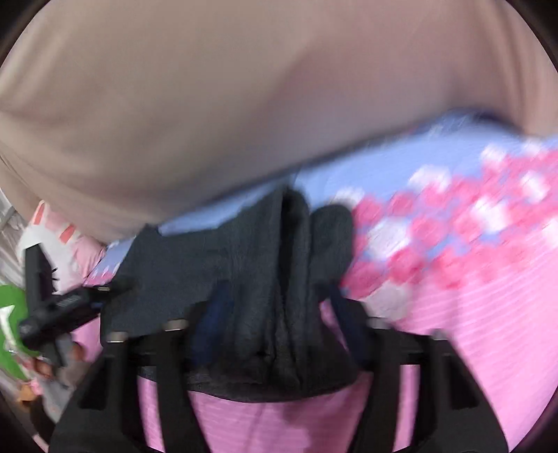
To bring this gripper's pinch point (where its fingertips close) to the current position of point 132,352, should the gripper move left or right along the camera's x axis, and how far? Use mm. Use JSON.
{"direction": "left", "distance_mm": 60}

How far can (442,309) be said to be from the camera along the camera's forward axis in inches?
4.10

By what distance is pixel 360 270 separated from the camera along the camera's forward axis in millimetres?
159

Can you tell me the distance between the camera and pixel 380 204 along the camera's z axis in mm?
190

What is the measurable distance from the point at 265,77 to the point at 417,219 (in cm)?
17.6

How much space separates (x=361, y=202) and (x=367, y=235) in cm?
4.1

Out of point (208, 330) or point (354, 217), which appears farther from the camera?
point (354, 217)

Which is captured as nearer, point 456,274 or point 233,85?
point 456,274

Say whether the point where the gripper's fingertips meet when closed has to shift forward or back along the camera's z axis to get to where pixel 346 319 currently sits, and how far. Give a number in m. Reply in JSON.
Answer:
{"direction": "back", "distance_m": 0.045}

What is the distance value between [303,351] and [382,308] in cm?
6.1

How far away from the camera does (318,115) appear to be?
0.616 ft

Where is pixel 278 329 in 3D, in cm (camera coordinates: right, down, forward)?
(0.1, 7.0, 13.6)

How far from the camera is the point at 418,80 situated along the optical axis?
147mm

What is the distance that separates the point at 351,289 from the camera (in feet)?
0.499

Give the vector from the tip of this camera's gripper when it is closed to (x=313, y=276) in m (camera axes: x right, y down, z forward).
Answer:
(0.026, 0.001, 0.030)

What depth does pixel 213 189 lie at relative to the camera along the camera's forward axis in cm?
29.0

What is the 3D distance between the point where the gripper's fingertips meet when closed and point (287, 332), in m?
0.037

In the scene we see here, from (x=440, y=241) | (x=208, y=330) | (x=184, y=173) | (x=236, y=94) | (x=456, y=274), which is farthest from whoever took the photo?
(x=184, y=173)

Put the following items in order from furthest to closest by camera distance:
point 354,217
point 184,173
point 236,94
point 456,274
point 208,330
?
point 184,173, point 354,217, point 236,94, point 456,274, point 208,330

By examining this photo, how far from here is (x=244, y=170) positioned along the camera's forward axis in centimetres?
25.6

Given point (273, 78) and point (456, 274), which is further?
point (273, 78)

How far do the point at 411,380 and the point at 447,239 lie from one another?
110mm

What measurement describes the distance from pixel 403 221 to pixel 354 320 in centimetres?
12.3

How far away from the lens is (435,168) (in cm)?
17.8

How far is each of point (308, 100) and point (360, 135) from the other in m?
0.086

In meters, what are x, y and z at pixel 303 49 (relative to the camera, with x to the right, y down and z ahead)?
(0.020, -0.139, 0.124)

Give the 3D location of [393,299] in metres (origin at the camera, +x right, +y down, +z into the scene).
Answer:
(0.082, 0.051, 0.130)
